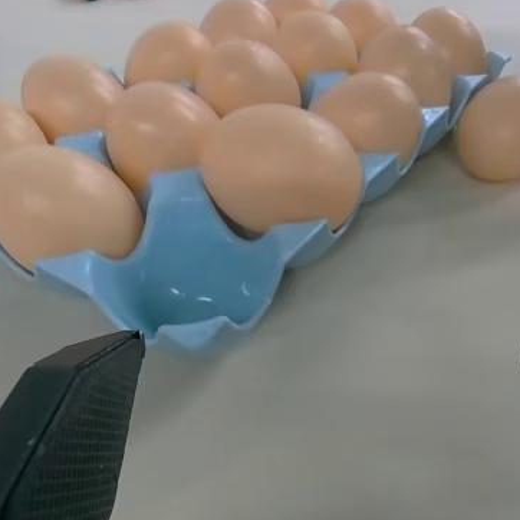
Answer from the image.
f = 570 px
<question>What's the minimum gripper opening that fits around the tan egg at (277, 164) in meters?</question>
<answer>approximately 0.044 metres</answer>
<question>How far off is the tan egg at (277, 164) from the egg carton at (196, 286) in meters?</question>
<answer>approximately 0.040 metres</answer>
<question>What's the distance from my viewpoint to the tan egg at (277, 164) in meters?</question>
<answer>approximately 0.150 metres</answer>
